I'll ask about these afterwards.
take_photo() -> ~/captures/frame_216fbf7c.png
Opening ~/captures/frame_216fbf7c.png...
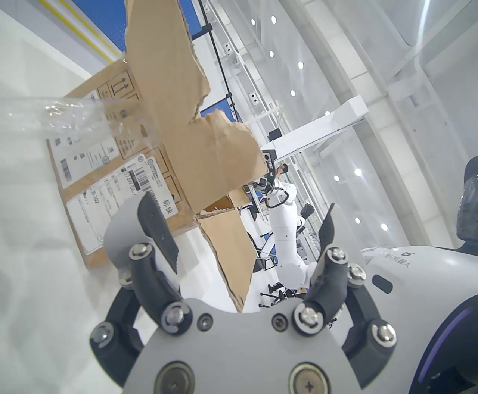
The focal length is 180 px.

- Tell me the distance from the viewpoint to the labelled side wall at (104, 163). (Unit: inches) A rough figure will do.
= 8
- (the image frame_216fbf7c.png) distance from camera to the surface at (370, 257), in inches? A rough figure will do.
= 19
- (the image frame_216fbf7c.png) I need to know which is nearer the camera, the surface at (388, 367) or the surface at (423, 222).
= surface at (388, 367)
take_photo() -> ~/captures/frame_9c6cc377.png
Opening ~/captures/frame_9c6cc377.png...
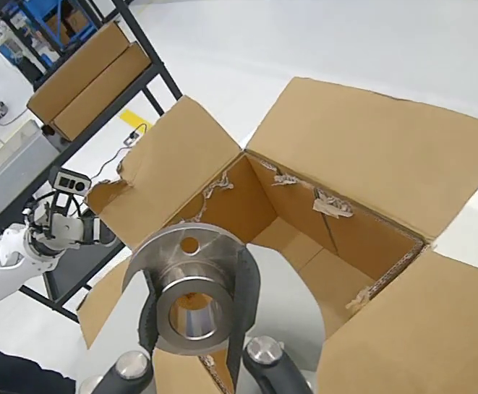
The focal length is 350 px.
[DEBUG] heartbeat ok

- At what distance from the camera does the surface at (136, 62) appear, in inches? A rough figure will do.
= 39
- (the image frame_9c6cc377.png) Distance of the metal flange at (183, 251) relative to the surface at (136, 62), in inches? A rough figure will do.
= 39
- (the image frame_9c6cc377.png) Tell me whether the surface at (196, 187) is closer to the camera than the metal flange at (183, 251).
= no
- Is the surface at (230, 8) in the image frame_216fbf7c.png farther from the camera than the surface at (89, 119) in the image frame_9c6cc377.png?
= yes
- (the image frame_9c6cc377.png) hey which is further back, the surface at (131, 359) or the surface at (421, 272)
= surface at (421, 272)
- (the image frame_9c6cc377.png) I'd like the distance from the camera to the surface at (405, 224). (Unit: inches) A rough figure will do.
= 13
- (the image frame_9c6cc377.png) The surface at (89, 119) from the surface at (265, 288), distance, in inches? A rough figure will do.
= 39
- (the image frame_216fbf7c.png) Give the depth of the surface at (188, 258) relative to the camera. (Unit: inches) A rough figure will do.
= 19
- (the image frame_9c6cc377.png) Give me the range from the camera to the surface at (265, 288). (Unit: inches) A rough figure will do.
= 4
